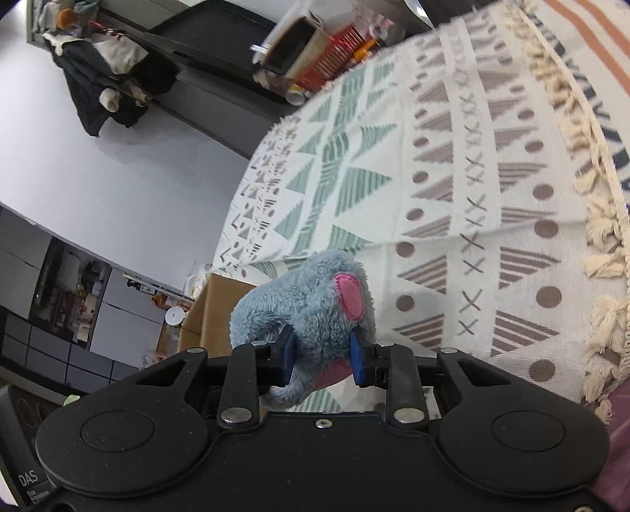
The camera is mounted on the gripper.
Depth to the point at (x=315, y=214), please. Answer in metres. About 0.402 m from the camera.
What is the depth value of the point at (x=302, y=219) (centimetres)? Somewhere near 43.4 cm.
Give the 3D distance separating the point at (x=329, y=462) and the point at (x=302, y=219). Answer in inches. Roughly 15.9 in in a straight line.
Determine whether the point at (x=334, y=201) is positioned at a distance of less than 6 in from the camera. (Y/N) N
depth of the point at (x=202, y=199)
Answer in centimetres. Maybe 157.0 cm.
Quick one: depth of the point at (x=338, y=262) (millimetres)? 140 mm.
